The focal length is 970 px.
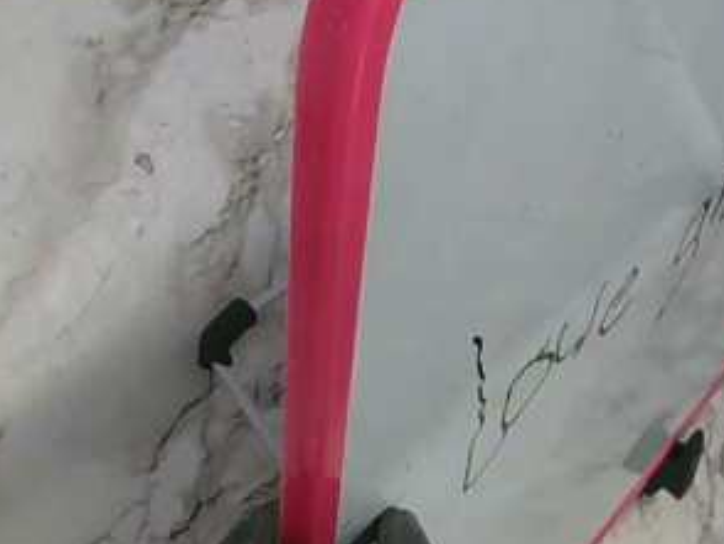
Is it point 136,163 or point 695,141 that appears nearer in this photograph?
point 695,141

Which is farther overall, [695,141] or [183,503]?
[183,503]

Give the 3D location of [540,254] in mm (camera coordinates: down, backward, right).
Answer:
(-2, -146, 27)

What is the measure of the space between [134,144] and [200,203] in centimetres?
2.9

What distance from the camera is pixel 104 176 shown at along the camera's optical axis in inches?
12.52

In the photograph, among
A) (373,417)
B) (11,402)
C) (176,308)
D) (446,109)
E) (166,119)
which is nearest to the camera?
(446,109)

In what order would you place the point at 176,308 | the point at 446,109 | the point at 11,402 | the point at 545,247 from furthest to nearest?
1. the point at 176,308
2. the point at 11,402
3. the point at 545,247
4. the point at 446,109

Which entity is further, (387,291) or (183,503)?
(183,503)

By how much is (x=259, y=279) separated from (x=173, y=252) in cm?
3.2

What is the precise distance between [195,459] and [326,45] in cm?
24.0

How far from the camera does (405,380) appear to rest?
0.413ft

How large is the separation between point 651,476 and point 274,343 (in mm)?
178

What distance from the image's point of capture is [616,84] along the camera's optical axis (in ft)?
0.450

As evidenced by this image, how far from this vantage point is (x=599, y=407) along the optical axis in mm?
236

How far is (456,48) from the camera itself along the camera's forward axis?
0.318 feet

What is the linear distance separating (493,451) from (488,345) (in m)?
0.039

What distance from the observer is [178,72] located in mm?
348

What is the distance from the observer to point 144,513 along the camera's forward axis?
28.8cm

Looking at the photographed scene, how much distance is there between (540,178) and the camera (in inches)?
5.16

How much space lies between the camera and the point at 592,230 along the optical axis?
16.1 cm

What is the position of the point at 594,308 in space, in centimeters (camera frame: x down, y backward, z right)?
(0.7, -18.7, 4.5)

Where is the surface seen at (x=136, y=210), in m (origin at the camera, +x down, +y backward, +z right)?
(-0.019, -0.320, -0.073)

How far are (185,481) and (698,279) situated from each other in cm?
16.4
